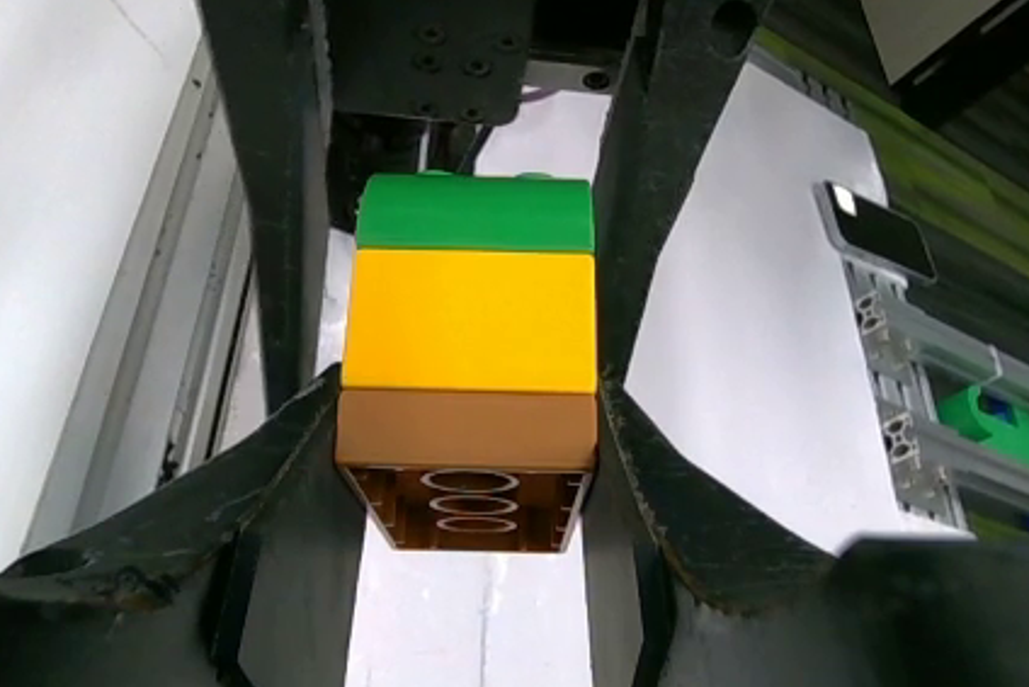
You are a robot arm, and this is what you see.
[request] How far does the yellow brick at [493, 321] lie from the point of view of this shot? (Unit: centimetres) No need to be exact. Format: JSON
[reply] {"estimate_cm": 12}
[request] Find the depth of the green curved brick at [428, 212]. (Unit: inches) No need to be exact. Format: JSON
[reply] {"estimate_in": 5}
